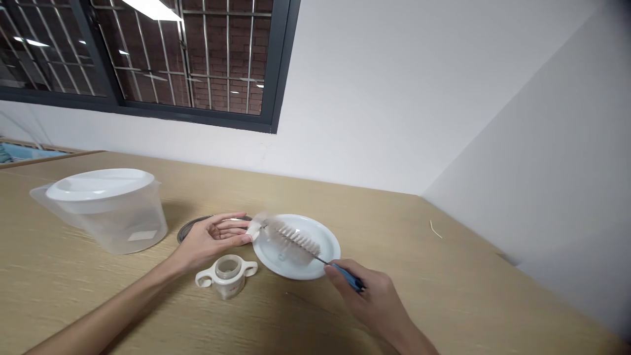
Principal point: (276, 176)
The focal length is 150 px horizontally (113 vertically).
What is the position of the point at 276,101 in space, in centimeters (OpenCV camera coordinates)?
(-0.1, -43.4, 66.9)

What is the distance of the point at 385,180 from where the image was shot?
3.329ft

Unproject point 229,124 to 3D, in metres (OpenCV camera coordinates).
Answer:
(-0.235, -0.350, 0.768)

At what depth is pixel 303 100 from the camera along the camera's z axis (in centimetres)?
105.4

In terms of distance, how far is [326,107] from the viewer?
1.031m

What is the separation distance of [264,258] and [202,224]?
0.154m

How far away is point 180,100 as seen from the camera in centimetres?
167.6

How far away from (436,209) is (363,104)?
852 mm

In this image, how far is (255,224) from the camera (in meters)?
0.264

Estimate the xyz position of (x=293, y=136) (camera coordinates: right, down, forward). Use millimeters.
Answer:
(128, -396, 1128)

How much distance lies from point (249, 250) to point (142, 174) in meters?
0.321

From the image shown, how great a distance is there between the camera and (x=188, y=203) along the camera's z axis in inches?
21.39

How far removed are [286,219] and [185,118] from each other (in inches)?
33.00

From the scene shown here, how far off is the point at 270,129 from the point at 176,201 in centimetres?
56.3

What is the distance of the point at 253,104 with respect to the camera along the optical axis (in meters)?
1.483

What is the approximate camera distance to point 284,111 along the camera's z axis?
3.543 feet

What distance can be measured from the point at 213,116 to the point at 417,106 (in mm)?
1111

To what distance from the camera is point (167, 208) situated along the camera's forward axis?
19.90 inches
